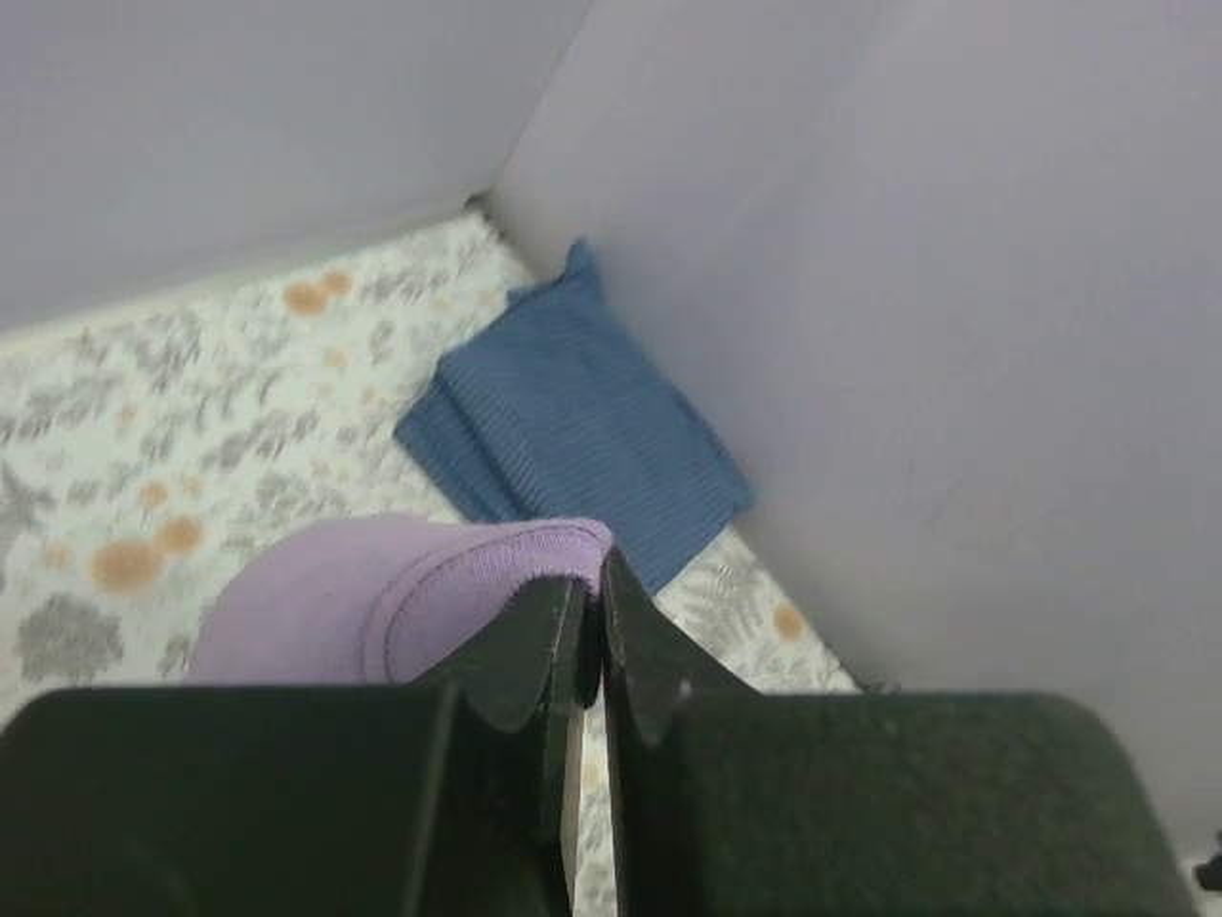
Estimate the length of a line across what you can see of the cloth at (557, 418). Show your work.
Physical span ≈ 30.5 cm
Endpoints: (482, 332), (684, 565)
Span in pixels = √((684 - 482)² + (565 - 332)²) = 308 px
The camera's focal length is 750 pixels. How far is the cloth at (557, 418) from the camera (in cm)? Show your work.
Distance from the camera = focal length · physical span / span in pixels = 750 · 30.5 / 308 = 74.3 cm
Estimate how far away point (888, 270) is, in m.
0.65
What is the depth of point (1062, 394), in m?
0.61
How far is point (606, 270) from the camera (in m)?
0.84
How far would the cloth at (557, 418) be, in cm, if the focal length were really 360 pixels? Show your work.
Distance from the camera = focal length · physical span / span in pixels = 360 · 30.5 / 308 = 35.6 cm
